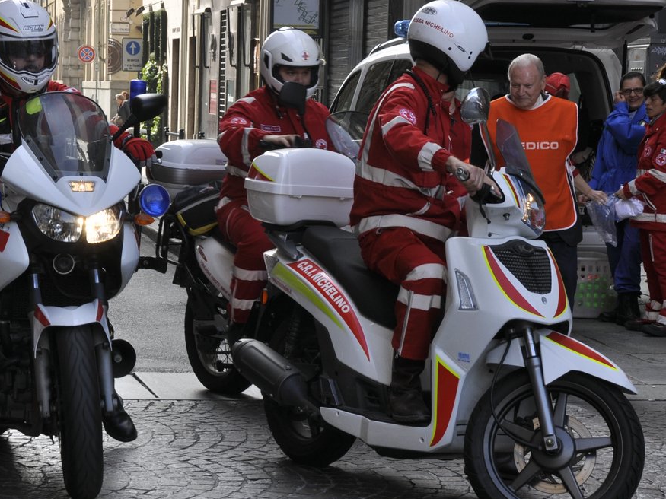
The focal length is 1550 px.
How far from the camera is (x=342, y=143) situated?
7219 millimetres

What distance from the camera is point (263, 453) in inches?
249

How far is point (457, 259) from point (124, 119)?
1446 mm

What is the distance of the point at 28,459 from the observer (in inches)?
238

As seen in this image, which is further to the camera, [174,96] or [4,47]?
[174,96]

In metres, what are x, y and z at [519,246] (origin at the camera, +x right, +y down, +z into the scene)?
(0.63, -0.01, 5.24)

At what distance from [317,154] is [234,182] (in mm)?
1169

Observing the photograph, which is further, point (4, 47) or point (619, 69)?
point (619, 69)

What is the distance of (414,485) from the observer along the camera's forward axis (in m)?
5.85

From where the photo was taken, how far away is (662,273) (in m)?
10.2

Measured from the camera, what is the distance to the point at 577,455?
508 cm

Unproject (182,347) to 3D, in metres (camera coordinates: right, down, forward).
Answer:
(-0.90, 0.59, 9.29)

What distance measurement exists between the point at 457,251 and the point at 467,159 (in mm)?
728

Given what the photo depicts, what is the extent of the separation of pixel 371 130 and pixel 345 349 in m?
0.81

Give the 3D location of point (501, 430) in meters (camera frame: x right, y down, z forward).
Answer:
(0.55, 0.60, 5.14)

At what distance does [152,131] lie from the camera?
35.4m

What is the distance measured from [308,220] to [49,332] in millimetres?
1379

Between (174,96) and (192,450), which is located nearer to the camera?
(192,450)

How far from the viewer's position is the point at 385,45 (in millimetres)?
11560

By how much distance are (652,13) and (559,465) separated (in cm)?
658

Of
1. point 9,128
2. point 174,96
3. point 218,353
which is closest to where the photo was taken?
point 9,128

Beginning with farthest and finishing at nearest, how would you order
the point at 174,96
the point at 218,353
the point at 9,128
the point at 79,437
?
1. the point at 174,96
2. the point at 218,353
3. the point at 9,128
4. the point at 79,437

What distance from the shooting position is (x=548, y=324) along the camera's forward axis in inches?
201
